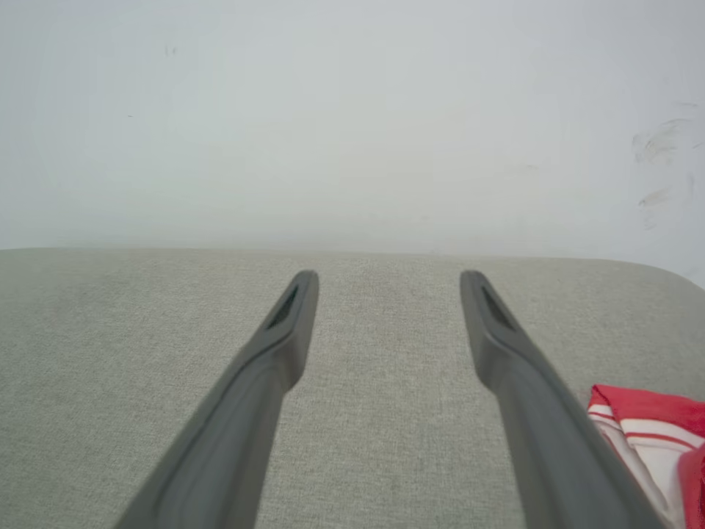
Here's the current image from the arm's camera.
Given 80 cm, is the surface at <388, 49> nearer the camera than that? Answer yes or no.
Yes.
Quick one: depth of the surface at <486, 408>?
Around 25.2 cm.
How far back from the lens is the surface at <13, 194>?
Estimated at 74.4 cm.
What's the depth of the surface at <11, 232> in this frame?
I'd estimate 79.9 cm.
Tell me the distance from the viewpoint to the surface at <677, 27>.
Approximately 42.0 cm.
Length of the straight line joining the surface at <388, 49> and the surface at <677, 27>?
Best guess: 39.0 cm.
